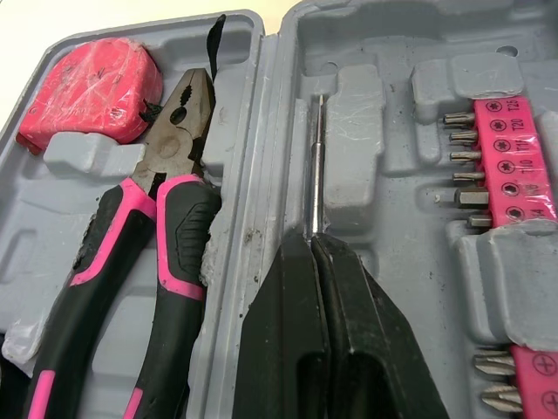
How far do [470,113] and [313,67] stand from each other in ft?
0.221

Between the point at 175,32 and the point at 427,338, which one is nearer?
the point at 427,338

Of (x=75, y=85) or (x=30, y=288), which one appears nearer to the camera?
(x=30, y=288)

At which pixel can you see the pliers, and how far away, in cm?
(166,219), 11.3 cm

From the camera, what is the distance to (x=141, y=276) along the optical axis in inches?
4.78

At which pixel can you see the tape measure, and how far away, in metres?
(91,92), 0.156 metres

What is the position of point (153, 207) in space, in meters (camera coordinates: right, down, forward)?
(-0.046, -0.001, 0.126)

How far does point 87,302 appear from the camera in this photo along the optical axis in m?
0.111

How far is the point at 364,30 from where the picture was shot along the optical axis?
149 mm

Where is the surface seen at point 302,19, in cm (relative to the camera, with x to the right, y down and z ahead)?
(1.0, -8.3, 14.9)

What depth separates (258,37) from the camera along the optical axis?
0.483 feet

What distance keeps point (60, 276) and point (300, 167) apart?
92 millimetres

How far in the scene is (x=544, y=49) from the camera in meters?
0.131

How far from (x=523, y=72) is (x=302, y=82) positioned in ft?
0.267

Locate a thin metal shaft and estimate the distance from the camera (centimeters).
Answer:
(320, 167), 11.9 centimeters

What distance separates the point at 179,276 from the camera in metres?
0.105

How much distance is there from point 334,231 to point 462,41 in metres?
0.100

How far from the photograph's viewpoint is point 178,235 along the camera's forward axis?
11.1 centimetres

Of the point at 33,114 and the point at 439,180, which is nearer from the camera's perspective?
the point at 439,180

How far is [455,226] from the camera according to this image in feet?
0.344
